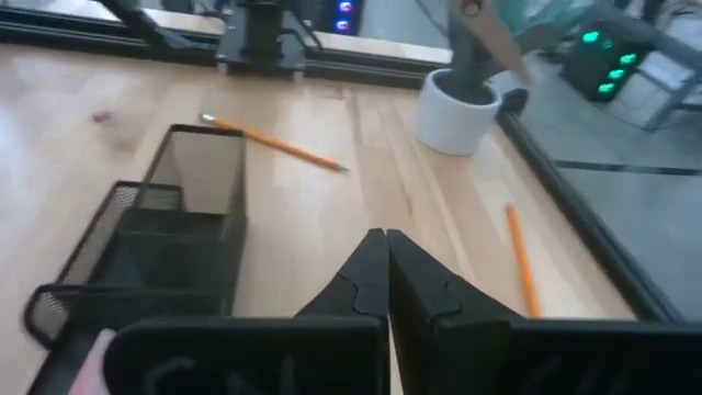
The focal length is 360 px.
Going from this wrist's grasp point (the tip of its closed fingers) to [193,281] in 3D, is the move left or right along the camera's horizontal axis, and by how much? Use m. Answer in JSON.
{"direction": "left", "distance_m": 0.107}

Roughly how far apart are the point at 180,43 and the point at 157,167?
1.170ft

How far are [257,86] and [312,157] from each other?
17.0 centimetres

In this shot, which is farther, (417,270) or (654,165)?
(654,165)

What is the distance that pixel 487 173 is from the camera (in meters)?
0.45

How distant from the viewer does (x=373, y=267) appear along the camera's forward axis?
8.2 centimetres

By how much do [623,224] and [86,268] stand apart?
87.67 inches

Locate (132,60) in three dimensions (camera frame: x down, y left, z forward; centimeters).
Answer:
(-18.9, 29.8, 48.8)

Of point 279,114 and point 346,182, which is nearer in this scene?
point 346,182

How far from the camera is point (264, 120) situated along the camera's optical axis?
17.61 inches

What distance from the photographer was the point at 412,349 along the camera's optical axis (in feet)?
0.25

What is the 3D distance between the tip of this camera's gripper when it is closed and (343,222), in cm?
24.2

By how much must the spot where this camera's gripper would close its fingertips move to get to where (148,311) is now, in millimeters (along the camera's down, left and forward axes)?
(53, 137, 115)

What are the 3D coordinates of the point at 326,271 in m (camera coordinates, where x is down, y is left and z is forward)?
(0.063, 0.020, 0.306)

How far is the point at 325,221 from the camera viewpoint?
347 mm

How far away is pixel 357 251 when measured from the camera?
9.2 centimetres

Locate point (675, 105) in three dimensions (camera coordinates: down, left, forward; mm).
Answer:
(-669, -2361, 2575)

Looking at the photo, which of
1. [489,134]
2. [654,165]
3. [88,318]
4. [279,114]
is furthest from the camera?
[654,165]

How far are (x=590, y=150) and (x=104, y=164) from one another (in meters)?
2.66

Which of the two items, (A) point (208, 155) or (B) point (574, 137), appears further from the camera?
(B) point (574, 137)

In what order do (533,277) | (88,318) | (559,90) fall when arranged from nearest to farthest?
1. (88,318)
2. (533,277)
3. (559,90)

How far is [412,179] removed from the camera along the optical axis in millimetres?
416

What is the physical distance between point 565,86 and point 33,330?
11.780 ft

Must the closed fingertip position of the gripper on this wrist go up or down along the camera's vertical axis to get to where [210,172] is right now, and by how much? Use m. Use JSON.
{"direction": "up", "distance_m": 0.038}

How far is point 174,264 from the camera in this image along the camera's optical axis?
20.8cm

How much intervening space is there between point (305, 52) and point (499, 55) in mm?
297

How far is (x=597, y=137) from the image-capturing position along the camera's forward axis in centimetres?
243.2
